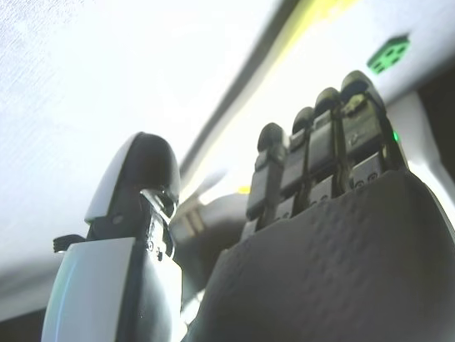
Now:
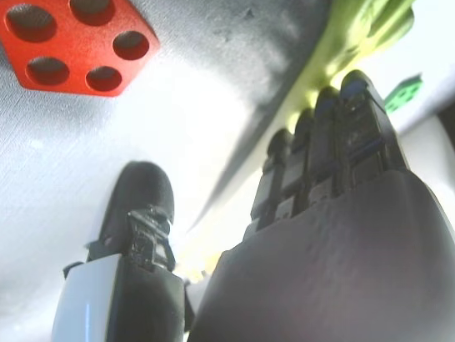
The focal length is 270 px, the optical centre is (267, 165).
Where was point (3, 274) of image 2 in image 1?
out of view
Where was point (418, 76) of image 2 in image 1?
[406, 35]
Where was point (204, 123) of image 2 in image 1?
[197, 42]
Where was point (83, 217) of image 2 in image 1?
[62, 139]
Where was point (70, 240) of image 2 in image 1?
[46, 167]
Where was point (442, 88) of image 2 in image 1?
[426, 58]
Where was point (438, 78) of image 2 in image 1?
[423, 45]
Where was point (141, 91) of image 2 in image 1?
out of view
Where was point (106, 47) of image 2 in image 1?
out of view
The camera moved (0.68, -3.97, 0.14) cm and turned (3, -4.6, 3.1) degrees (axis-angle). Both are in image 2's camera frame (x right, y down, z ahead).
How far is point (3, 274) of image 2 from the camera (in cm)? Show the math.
Match in image 1: out of view, so can't triangulate
Estimated depth ≈ 21.2 cm
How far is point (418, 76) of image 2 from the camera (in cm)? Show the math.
Match in image 1: (406, 35)
Lens distortion: small
With the camera's turn undone = (406, 35) rotated by (-3, 4.6, -3.1) degrees = (424, 39)
Parallax in y = 39 − 76 = -37 px
Pixels from centre = 39 − 165 = -126 px
Depth = (focal length × move down − pixels from centre × move ahead) / parallax = (270 × (-3.97) − (-126) × 0.14) / (-37) = (-1071.9 − (-17.64)) / (-37) = -1054.26 / (-37) = 28.5 cm
